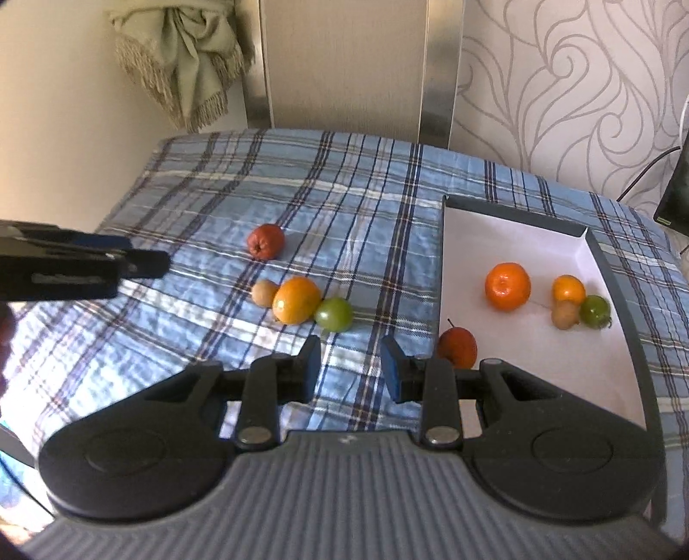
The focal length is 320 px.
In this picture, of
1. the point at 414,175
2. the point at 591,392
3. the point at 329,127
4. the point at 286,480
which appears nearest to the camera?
the point at 286,480

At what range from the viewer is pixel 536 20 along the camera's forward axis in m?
0.340

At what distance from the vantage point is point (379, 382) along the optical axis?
0.679 ft

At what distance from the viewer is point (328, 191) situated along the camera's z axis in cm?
38.3

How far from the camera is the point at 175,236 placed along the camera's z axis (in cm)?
32.5

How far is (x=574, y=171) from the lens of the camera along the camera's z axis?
493 millimetres

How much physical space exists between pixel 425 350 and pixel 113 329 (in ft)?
0.883

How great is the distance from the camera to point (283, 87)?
0.518 m

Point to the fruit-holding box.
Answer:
(531, 341)

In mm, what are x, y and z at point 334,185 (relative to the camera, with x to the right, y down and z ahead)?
(-18, -98, 392)

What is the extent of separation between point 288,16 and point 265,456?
599 millimetres

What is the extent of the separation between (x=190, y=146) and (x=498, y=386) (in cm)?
55.1

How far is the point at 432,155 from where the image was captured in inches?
16.25

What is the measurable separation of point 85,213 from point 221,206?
0.316 metres

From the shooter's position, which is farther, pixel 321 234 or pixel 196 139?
pixel 196 139

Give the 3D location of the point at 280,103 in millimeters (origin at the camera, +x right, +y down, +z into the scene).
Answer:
(-131, -304, 541)

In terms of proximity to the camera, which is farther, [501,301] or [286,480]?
[501,301]

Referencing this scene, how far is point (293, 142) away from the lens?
17.09 inches
